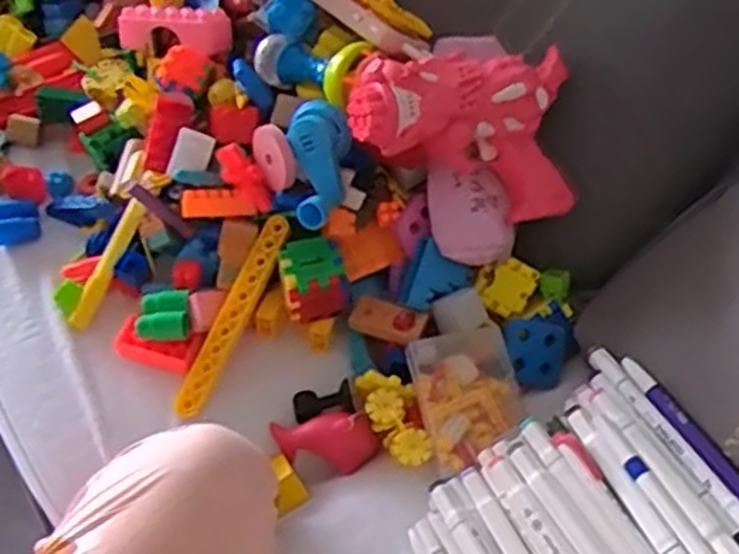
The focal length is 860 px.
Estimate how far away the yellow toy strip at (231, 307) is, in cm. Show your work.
Edge pixels: (282, 216), (183, 421)
Physical span ~ 18.8 cm
Apparent span = sqrt((282 - 183)**2 + (421 - 216)**2) = 228 px
Distance = focal length * physical span / apparent span = 860 * 18.8 / 228 = 70.9 cm
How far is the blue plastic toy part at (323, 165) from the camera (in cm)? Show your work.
Edge pixels: (307, 100), (322, 228)
Physical span ~ 10.5 cm
Apparent span = sqrt((322 - 307)**2 + (228 - 100)**2) = 129 px
Distance = focal length * physical span / apparent span = 860 * 10.5 / 129 = 70.0 cm
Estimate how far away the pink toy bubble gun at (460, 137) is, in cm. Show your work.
Edge pixels: (347, 96), (558, 96)
Physical span ~ 17.2 cm
Apparent span = 558 - 347 = 211 px
Distance = focal length * physical span / apparent span = 860 * 17.2 / 211 = 70.1 cm
